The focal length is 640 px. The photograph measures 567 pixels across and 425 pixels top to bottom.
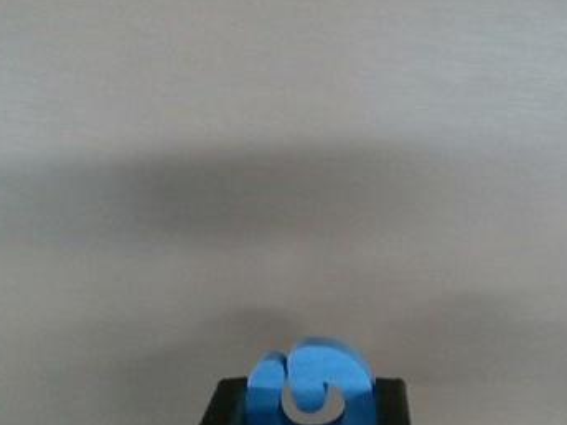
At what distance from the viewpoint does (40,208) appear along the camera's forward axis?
0.736ft

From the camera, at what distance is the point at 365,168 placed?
20.3 cm

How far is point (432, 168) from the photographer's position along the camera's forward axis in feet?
0.654

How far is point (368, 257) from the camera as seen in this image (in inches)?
8.15

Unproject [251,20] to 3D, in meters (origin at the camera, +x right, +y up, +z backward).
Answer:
(-0.010, 0.061, -0.203)

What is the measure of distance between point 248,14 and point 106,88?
0.174 feet

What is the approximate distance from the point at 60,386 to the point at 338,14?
15.8cm

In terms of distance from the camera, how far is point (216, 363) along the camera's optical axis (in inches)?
8.70

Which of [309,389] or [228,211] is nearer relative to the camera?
[309,389]

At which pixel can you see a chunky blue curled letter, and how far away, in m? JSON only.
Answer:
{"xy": [309, 407], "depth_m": 0.153}

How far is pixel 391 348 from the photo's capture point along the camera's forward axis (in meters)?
0.210

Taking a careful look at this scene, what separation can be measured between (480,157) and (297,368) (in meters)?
0.091

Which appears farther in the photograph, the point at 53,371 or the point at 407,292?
the point at 53,371

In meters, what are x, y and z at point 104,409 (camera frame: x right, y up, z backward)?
(-0.061, -0.068, -0.231)

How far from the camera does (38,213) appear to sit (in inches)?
8.85

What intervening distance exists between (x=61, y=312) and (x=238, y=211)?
7.1 cm

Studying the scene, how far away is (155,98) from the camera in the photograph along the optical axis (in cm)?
21.2

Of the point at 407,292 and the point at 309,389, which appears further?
the point at 407,292
